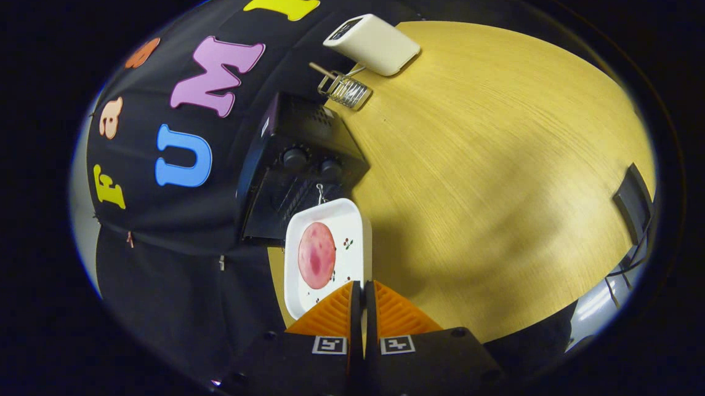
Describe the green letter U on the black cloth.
The letter U on the black cloth is blue, not green.
Could you check which is nearer to the camera, the point at 502,252 or the point at 389,282?
the point at 502,252
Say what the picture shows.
A gripper with orange fingers reaches toward a white tray holding a pinkish-red oval item, beside a black appliance on a light wooden table, with colorful letters on black cloth at the left.
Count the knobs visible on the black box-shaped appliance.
Two knobs
hey which is further back, the light wooden table at 490,157 or the point at 241,167
the point at 241,167
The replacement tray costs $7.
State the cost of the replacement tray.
$7
If I'm looking through this camera, how far away is the spot at 300,133?
approximately 0.282 m
